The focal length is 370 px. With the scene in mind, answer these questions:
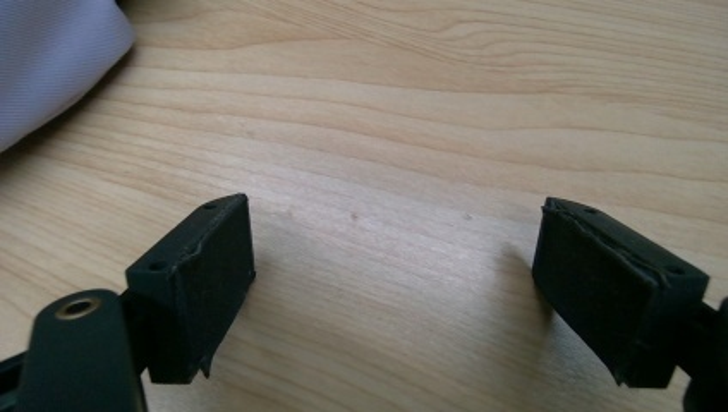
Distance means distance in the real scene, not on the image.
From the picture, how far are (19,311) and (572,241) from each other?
13.6 centimetres

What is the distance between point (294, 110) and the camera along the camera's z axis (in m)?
0.128

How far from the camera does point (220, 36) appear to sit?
5.71 inches

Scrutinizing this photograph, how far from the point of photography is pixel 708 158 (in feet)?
0.395

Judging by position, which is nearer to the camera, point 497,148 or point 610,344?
point 610,344

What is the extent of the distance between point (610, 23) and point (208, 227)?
6.78 inches

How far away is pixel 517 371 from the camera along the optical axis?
0.298ft

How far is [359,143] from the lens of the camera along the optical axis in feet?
0.400

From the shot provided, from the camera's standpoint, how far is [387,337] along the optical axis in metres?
0.094

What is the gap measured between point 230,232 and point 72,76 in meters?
0.088

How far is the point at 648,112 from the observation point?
5.09 inches

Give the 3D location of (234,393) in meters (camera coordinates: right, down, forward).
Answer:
(-0.031, 0.045, 0.088)

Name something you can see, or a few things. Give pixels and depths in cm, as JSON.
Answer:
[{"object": "case", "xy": [52, 59], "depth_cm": 11.1}]

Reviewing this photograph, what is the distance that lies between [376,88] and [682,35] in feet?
0.414

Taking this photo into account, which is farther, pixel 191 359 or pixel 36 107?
pixel 36 107

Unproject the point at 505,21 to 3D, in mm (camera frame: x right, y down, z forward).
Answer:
(58, -75, 151)

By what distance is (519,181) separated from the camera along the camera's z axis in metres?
0.116

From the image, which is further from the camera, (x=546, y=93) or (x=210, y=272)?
(x=546, y=93)
